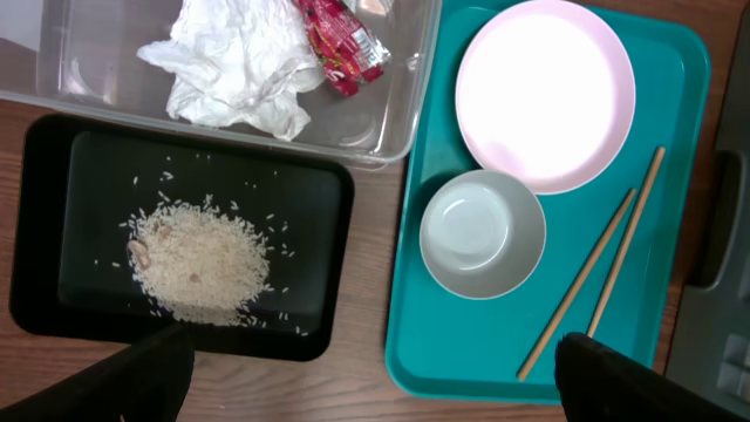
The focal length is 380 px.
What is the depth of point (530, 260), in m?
0.366
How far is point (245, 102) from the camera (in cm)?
33.5
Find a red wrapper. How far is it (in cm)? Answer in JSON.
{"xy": [353, 53], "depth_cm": 34.1}
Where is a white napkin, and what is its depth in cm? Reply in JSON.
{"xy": [238, 54], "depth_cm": 33.0}
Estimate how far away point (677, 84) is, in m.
0.407
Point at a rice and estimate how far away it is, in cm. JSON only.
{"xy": [204, 276], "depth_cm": 36.9}
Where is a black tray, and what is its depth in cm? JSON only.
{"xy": [76, 297], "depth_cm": 35.9}
